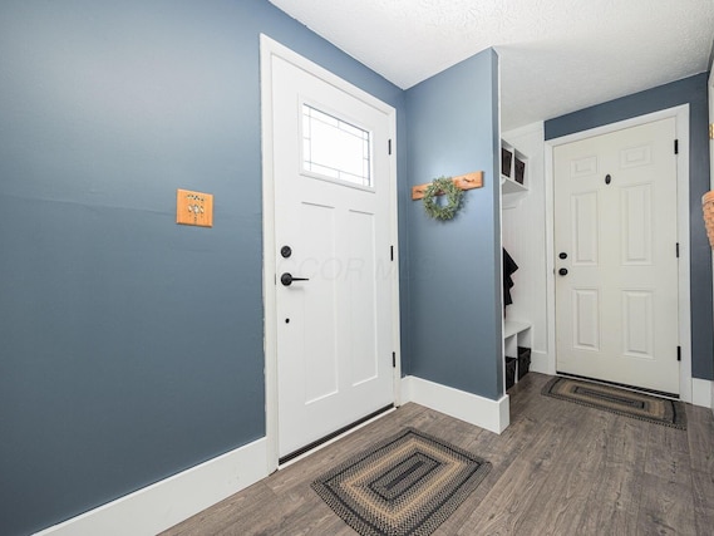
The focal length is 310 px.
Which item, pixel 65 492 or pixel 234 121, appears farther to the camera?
pixel 234 121

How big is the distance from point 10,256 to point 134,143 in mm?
560

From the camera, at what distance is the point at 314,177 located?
1815 millimetres

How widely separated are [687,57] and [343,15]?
2.29 metres

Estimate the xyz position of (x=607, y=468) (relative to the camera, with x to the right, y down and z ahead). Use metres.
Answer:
(1.27, 1.02, 1.57)

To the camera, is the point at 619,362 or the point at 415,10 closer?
the point at 415,10

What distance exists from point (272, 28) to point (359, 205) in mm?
1068

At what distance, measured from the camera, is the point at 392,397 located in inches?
89.4

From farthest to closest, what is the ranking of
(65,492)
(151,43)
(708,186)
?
1. (708,186)
2. (151,43)
3. (65,492)

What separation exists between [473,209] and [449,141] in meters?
0.53

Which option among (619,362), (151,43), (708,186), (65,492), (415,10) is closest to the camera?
(65,492)

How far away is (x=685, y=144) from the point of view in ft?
7.55

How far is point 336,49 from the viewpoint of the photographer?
6.40ft

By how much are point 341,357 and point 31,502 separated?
138 centimetres

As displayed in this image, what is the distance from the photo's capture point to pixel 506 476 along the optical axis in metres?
1.53

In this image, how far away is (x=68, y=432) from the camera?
3.47 feet

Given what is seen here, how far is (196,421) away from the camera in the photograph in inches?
52.9

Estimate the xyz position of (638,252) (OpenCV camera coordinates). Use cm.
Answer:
(230, -12, 253)

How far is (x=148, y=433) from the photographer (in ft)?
4.01

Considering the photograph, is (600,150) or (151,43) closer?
(151,43)

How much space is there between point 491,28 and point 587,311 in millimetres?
2404

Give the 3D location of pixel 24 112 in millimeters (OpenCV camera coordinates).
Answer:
(-1092, -511, 997)

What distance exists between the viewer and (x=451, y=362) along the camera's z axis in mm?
2177
